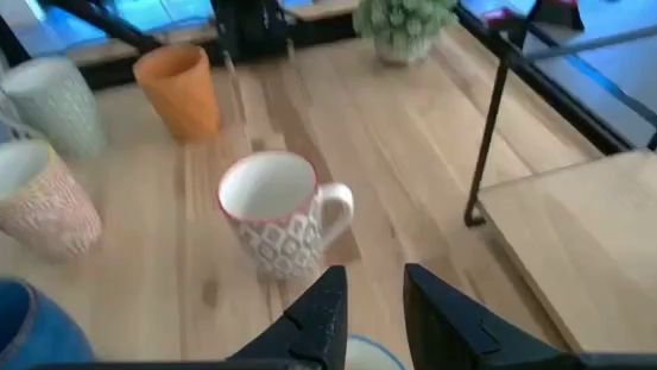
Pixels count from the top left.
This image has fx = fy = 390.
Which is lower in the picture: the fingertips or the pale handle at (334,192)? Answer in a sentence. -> The fingertips are lower in the picture.
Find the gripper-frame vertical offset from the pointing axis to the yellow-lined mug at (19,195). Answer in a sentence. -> For the arm to point straight at the yellow-lined mug at (19,195), its up/down shift in gripper coordinates is 0.046 metres down.
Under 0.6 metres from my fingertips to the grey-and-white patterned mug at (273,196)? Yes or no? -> Yes.
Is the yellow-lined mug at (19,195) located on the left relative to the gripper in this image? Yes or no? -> Yes.
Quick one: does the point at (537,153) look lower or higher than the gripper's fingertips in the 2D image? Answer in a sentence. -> In the 2D image, the point at (537,153) appears higher than the gripper's fingertips.
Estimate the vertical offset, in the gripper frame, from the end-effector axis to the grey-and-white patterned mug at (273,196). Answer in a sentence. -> The gripper's vertical error to the grey-and-white patterned mug at (273,196), expressed in its own frame, is 0.052 metres down.
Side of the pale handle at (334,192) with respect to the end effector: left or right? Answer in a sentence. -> To center on the pale handle at (334,192), the arm must translate left.
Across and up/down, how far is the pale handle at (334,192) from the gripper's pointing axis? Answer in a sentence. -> To center the pale handle at (334,192) on the tool axis, the gripper moves 0.015 metres left and 0.039 metres down.
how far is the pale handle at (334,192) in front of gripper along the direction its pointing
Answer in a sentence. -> The forward offset of the pale handle at (334,192) from the gripper's fingertips along the approach axis is 0.210 metres.
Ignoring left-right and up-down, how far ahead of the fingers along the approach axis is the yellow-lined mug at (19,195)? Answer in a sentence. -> Projected onto the approach axis, the distance from the fingertips to the yellow-lined mug at (19,195) comes to 0.223 metres.
